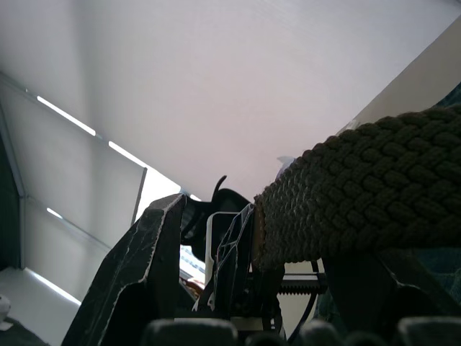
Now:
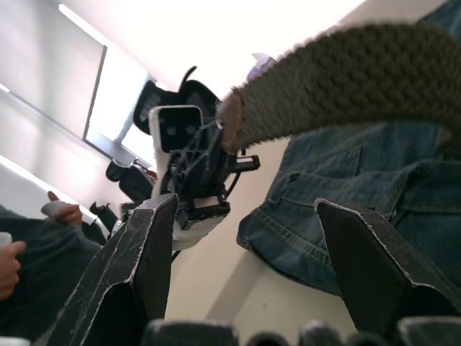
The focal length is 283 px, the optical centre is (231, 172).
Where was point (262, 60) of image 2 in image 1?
[287, 163]
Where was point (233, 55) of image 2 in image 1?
[260, 161]
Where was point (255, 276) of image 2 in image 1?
out of view
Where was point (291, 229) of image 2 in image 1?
out of view
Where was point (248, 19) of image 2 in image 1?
[268, 128]
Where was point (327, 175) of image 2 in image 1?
hidden
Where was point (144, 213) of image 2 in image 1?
on the gripper
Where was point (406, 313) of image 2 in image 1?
on the gripper
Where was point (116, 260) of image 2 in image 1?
on the gripper
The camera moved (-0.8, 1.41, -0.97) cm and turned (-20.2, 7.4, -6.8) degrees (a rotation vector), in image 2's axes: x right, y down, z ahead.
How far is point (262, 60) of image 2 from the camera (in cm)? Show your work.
Match in image 1: (287, 163)
Lens distortion: small
Without the rotation = (287, 163) rotated by (20.2, -7.4, 6.8) degrees = (259, 64)
Parallax in y = 64 − 60 = 4 px, too small to triangulate
Depth by eye ≈ 82.9 cm
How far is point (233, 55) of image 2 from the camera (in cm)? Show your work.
Match in image 1: (260, 161)
Lens distortion: small
Without the rotation = (260, 161) rotated by (20.2, -7.4, 6.8) degrees = (231, 57)
Parallax in x = 231 − 233 = -2 px, too small to triangulate
Depth by eye ≈ 118.2 cm
